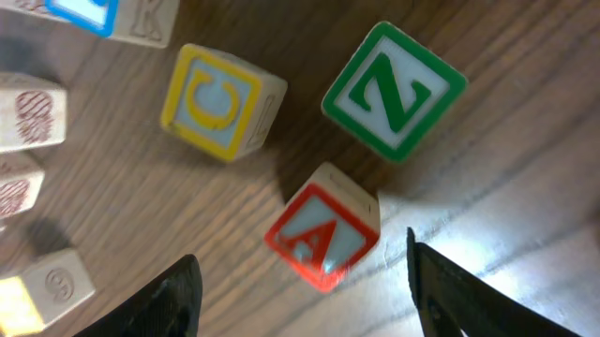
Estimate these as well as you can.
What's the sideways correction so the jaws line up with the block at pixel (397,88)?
2.8 cm right
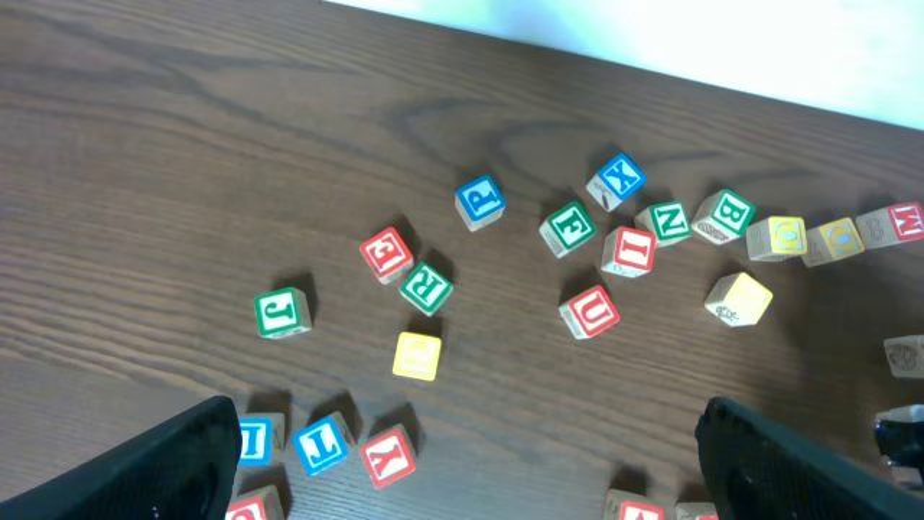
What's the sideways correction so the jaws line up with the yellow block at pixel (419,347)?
3.3 cm left
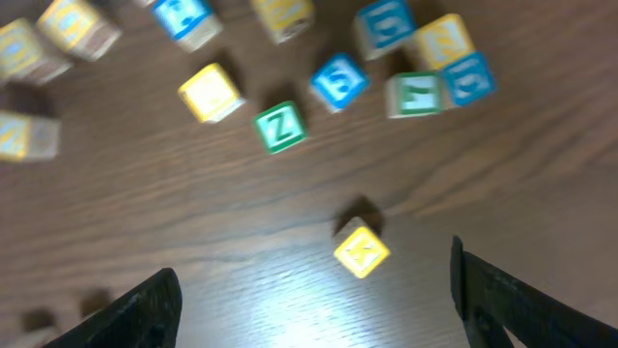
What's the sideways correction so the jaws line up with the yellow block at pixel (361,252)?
4.1 cm right
